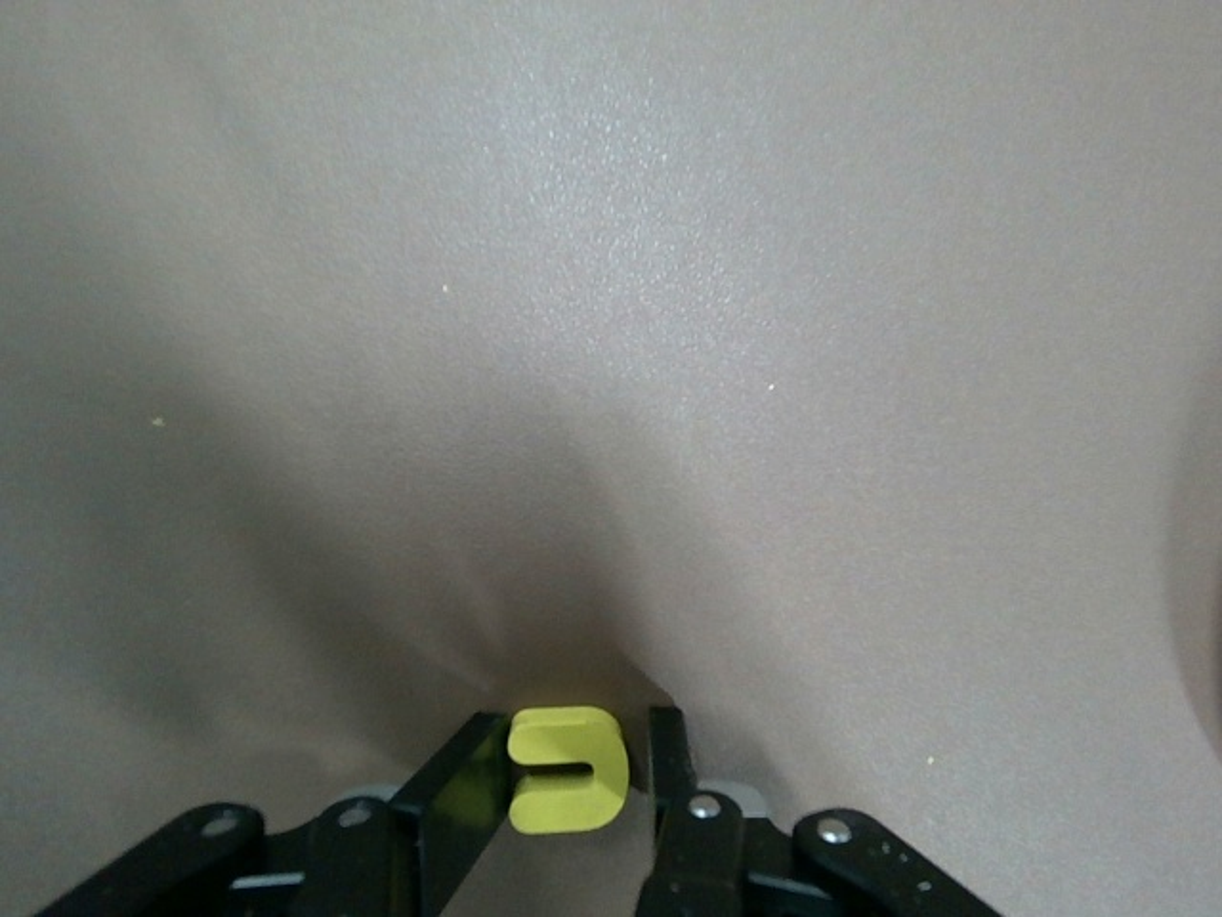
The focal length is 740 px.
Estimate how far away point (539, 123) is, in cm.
14.2
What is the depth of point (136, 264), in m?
0.139
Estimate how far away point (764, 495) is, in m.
0.153
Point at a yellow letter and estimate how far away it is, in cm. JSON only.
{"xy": [548, 736], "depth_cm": 14.5}
